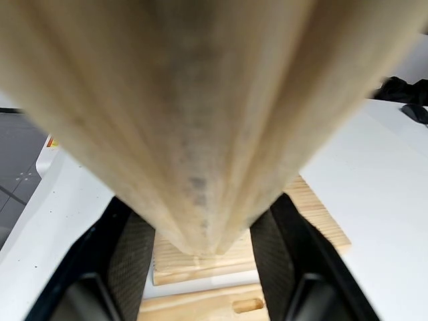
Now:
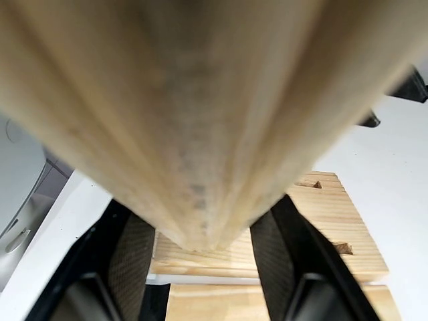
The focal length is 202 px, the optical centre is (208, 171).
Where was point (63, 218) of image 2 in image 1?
[18, 250]
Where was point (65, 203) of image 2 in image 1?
[20, 235]
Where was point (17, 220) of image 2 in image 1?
out of view
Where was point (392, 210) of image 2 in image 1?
[333, 206]
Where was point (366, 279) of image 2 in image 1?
hidden
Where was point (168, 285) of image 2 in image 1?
hidden
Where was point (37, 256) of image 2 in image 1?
out of view
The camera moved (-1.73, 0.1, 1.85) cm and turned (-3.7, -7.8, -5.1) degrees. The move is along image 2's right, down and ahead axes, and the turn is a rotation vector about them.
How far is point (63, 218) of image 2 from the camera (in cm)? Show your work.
In image 1: (18, 250)
Lens distortion: small
With the camera's turn undone = (18, 250) rotated by (3.7, 7.8, 5.1) degrees = (62, 214)
Parallax in y = 214 - 218 = -4 px, too small to triangulate
Depth by eye ≈ 22.4 cm
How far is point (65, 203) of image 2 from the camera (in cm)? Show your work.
In image 1: (20, 235)
Lens distortion: small
With the camera's turn undone = (20, 235) rotated by (3.7, 7.8, 5.1) degrees = (64, 201)
Parallax in y = 201 - 203 = -2 px, too small to triangulate
Depth by eye ≈ 23.6 cm
